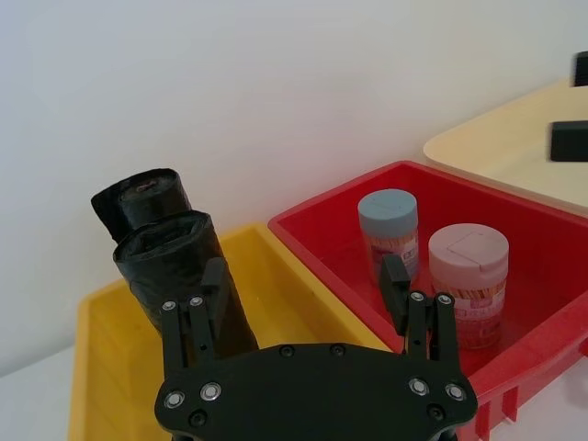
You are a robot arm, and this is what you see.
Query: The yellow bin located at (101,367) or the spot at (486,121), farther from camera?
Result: spot at (486,121)
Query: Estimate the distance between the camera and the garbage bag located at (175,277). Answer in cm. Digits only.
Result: 16.5
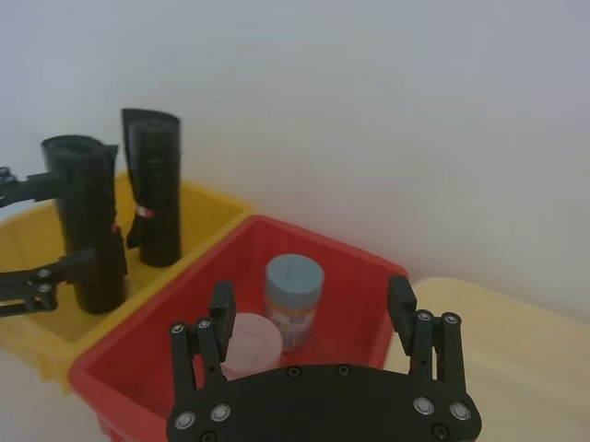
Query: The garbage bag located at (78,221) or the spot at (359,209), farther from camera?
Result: spot at (359,209)
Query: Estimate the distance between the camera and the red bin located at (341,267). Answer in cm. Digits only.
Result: 36.8
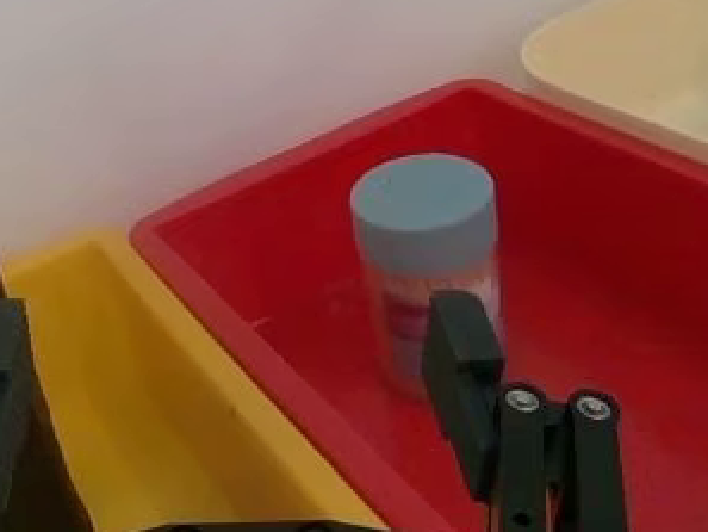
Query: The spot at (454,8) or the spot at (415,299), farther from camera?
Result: spot at (454,8)
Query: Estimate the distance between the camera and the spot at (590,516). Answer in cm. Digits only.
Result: 13.9
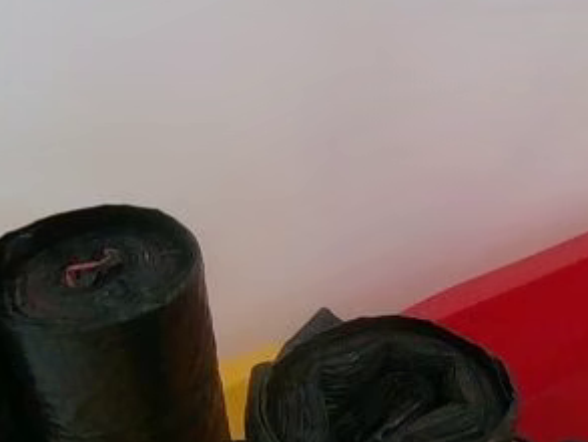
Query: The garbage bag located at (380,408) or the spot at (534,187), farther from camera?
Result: spot at (534,187)
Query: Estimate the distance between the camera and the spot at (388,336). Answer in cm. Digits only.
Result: 14.9
